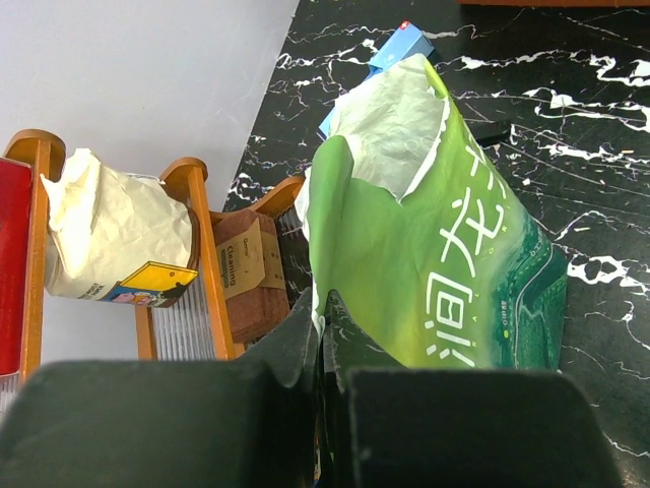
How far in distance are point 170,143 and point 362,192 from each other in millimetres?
492

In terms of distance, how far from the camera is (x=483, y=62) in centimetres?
42.1

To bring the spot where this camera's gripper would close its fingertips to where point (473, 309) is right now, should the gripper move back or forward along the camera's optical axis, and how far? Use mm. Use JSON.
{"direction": "forward", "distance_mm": 55}

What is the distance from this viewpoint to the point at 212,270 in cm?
38.0

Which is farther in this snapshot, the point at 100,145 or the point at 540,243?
the point at 100,145

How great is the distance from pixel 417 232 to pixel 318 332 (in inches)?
3.59

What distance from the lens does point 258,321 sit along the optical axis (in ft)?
1.51

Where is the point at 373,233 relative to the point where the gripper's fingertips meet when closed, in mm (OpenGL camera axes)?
(20, 25, -7)

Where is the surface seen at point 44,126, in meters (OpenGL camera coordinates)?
(-0.325, 0.139, -0.451)

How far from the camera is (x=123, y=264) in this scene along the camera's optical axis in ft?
1.12

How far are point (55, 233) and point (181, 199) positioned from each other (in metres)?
0.16

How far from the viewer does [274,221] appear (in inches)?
22.34

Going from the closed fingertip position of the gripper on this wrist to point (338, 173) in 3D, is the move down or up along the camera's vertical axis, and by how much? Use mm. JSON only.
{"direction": "up", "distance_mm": 45}

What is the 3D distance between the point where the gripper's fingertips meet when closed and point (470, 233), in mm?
95

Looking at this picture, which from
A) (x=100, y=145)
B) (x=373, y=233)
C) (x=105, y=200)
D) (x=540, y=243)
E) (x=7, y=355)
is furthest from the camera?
(x=100, y=145)

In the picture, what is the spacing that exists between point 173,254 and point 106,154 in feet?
0.76

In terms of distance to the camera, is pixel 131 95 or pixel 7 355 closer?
pixel 7 355

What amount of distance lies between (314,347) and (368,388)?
0.06 metres

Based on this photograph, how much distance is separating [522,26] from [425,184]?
13.24 inches

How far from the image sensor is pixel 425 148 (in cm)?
18.9

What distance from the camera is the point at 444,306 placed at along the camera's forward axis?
0.616 feet

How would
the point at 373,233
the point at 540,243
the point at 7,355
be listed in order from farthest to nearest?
the point at 7,355 > the point at 540,243 > the point at 373,233

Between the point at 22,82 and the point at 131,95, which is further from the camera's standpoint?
the point at 131,95

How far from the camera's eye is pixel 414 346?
0.17 meters

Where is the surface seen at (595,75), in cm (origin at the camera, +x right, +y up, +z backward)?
(24.1, 15.4, -35.0)

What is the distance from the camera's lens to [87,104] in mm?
476

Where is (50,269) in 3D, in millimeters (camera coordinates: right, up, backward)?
(-223, -18, -316)
